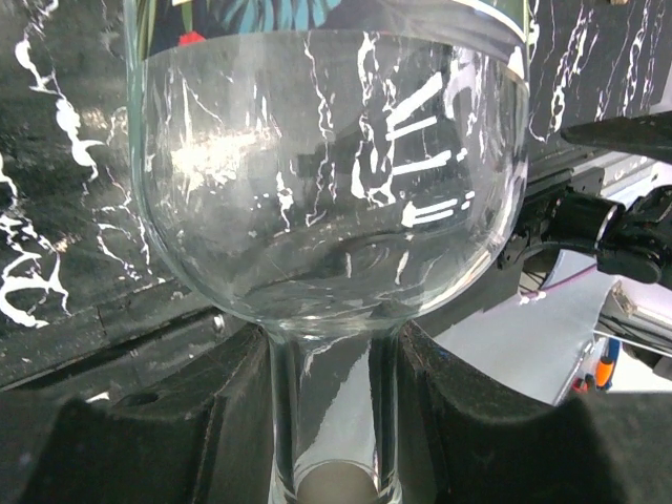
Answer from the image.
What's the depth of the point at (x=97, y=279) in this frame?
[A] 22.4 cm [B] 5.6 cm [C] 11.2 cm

[A]

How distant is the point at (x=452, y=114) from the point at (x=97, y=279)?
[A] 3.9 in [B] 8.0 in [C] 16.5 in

[B]

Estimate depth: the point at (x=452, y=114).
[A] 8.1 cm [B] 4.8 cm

[A]

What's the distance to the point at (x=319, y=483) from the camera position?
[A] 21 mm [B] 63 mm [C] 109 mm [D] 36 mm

[C]

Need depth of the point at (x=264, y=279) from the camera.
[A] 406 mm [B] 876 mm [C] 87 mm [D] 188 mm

[C]

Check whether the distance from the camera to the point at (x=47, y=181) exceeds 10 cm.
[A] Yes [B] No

[A]

